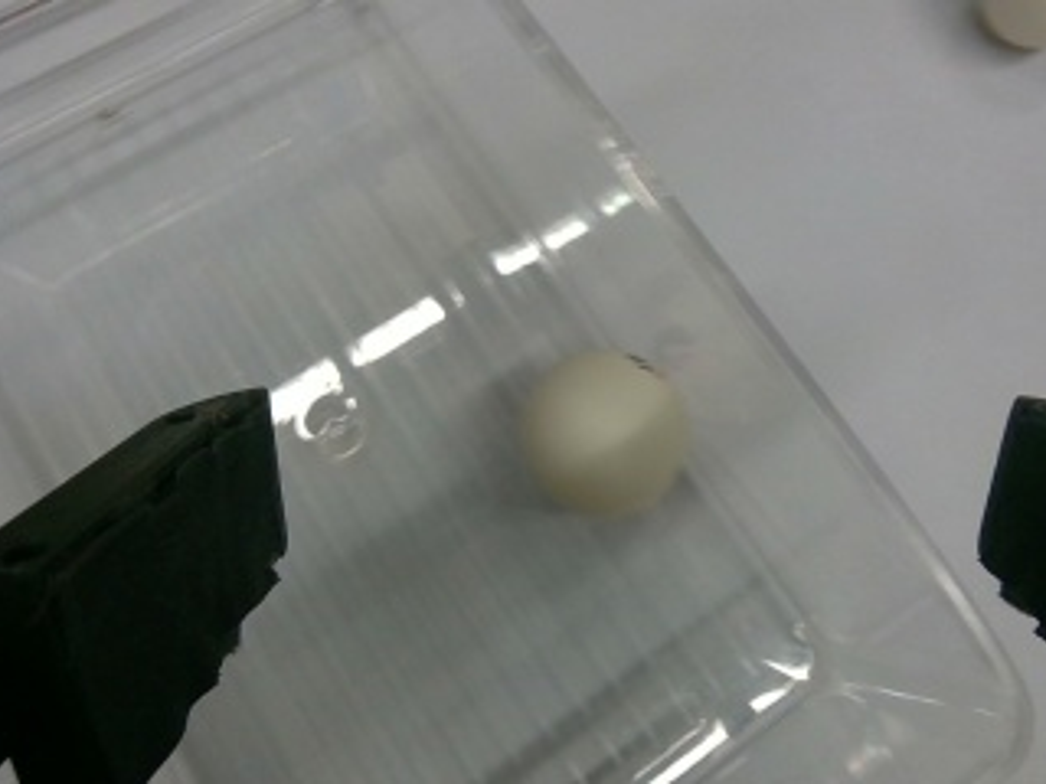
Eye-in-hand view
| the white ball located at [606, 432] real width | 4 centimeters |
